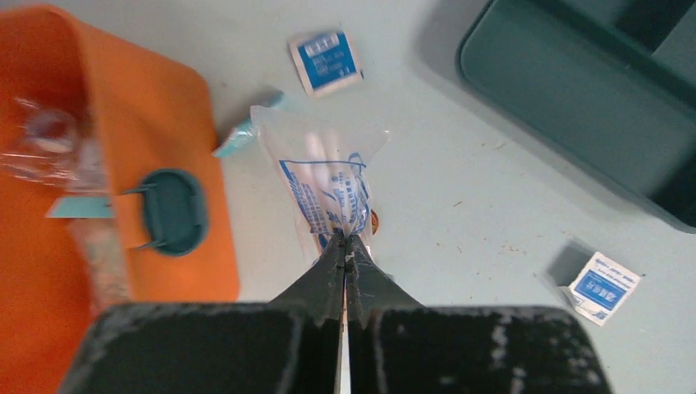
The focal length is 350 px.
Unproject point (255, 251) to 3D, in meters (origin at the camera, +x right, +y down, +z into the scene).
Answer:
(-0.082, 0.047, 0.306)

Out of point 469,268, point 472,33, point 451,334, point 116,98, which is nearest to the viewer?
point 451,334

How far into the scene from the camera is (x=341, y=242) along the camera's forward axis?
0.132 m

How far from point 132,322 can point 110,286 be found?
0.322m

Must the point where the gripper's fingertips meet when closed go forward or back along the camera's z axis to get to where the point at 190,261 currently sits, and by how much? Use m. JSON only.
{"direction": "forward", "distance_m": 0.091}

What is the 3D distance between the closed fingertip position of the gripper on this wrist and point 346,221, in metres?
0.009

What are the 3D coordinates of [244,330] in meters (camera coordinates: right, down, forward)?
(-0.010, 0.012, 0.032)

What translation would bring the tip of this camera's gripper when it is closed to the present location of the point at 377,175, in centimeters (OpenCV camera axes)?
(2.4, -3.7, 13.4)

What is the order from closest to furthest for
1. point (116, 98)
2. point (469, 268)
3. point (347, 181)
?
point (347, 181) → point (116, 98) → point (469, 268)

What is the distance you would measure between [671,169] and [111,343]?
343mm

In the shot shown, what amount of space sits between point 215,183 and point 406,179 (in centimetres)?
15.3

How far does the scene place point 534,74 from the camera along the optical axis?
10.13 inches

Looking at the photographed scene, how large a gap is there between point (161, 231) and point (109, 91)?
76mm

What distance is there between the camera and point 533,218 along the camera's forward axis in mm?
274

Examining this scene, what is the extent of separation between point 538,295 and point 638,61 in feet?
0.602

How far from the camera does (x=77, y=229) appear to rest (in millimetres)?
288

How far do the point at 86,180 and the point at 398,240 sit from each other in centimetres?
24.8

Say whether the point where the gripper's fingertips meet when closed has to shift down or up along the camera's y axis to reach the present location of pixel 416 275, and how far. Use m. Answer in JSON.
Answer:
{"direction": "down", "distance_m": 0.045}

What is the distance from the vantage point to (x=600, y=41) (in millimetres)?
242

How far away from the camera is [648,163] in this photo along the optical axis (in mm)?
257

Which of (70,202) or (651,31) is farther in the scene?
(70,202)

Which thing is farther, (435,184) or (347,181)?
(435,184)

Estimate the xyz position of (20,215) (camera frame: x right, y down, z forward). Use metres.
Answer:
(-0.258, 0.014, 0.274)

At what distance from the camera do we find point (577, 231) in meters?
0.272

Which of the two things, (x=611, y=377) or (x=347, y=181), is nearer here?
(x=347, y=181)

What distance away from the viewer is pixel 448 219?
28.2 centimetres

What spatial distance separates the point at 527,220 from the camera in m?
0.275
